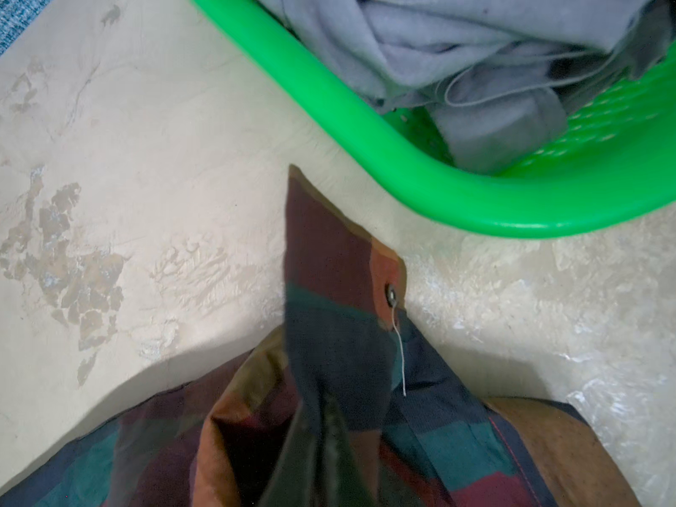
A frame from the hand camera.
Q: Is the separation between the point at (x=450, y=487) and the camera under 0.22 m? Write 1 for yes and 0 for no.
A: 1
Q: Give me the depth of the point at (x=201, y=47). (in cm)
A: About 22.6 cm.
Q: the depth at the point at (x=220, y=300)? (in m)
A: About 0.214 m.
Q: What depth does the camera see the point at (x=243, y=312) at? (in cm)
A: About 21.0 cm.
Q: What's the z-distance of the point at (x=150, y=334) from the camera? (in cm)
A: About 22.6 cm.
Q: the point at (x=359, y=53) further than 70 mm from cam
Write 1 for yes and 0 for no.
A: 1
